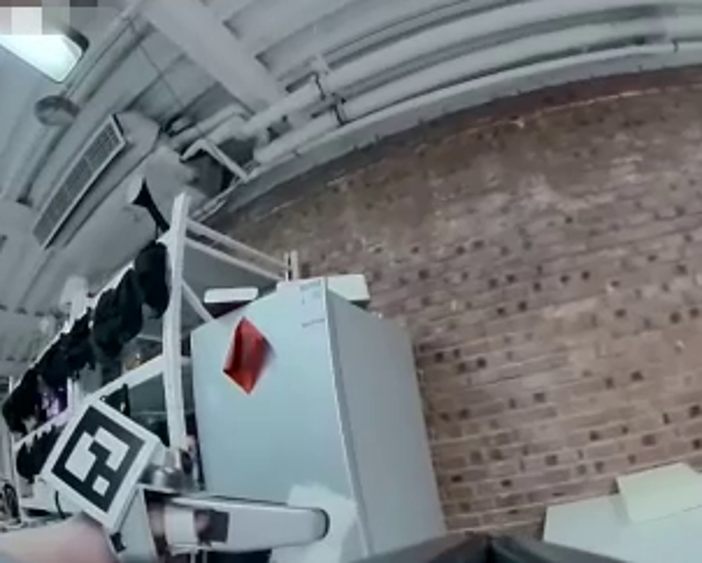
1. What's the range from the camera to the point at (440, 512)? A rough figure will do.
1.04 m
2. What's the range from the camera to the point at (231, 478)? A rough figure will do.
0.91 m
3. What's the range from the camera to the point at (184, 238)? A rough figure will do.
1.31 m
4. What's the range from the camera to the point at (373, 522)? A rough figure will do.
0.73 m
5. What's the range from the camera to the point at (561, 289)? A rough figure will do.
1.13 m
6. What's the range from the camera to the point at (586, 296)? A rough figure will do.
1.06 m
